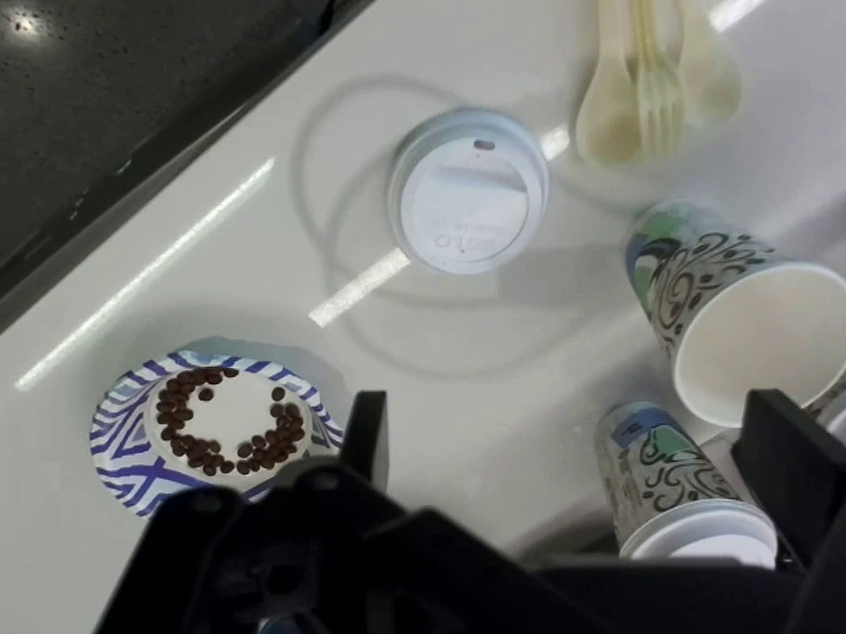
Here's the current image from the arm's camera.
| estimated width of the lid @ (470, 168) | 8 cm |
